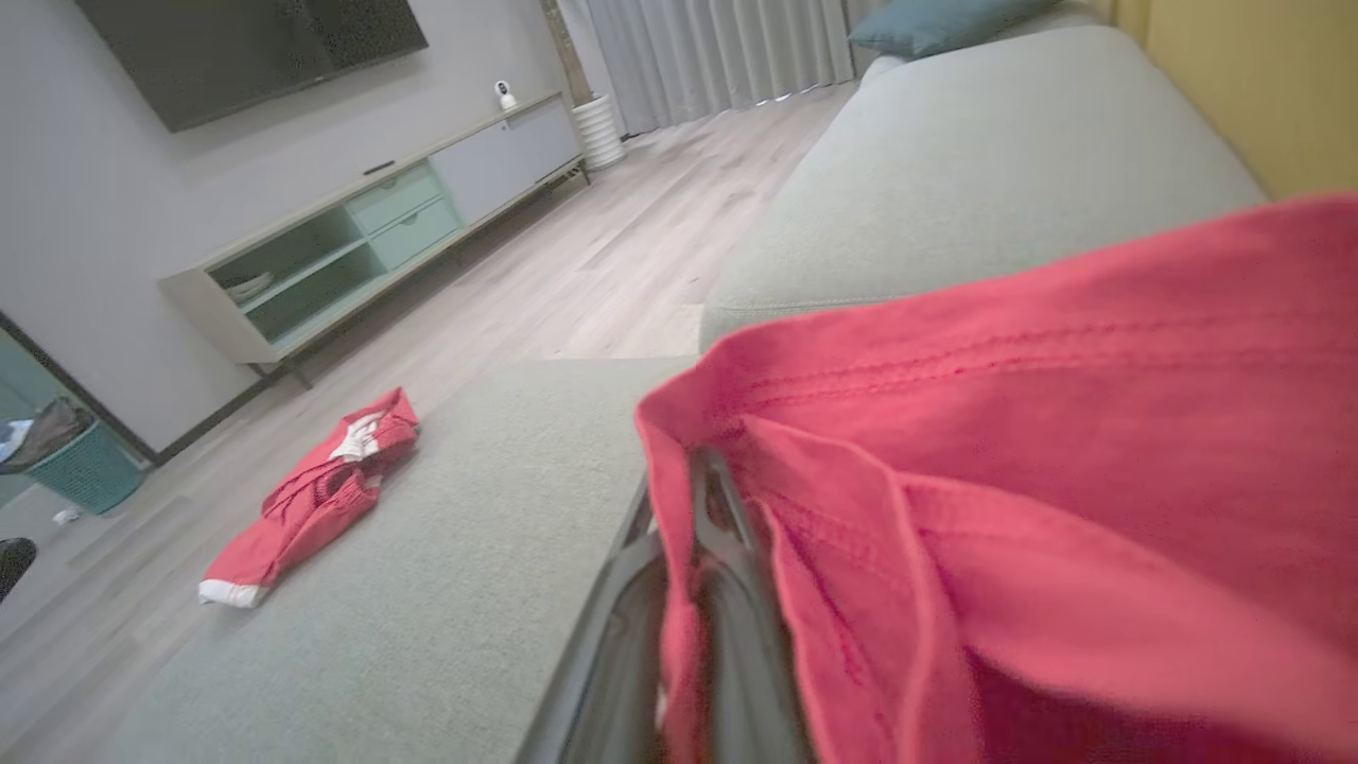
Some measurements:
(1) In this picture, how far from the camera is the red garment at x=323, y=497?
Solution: Approx. 432 millimeters.
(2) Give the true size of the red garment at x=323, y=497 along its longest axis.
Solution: Approx. 231 millimeters.
